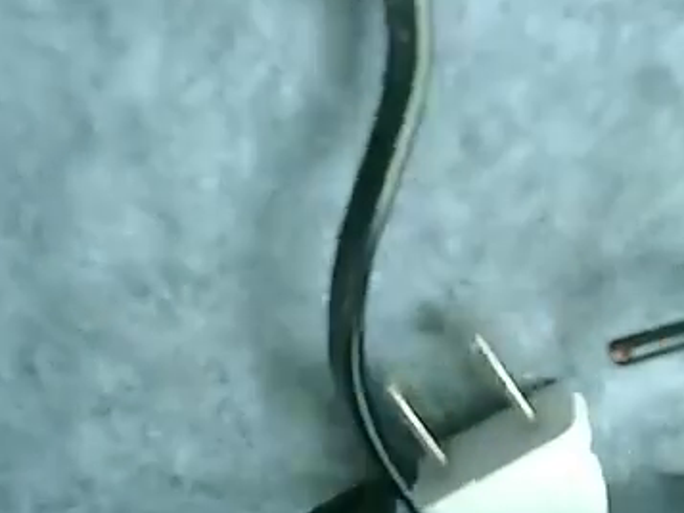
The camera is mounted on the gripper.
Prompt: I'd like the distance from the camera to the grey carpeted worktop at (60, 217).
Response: roughly 4.4 inches

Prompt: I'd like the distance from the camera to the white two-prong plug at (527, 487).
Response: roughly 4.5 inches

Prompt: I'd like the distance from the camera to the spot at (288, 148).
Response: roughly 4.2 inches

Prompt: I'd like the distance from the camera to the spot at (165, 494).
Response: roughly 5.0 inches

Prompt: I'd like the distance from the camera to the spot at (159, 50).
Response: roughly 4.1 inches

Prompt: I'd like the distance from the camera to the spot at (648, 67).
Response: roughly 3.8 inches

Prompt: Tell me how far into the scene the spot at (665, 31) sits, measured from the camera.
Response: roughly 3.7 inches

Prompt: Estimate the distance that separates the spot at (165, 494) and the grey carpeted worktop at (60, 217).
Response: roughly 1.7 inches

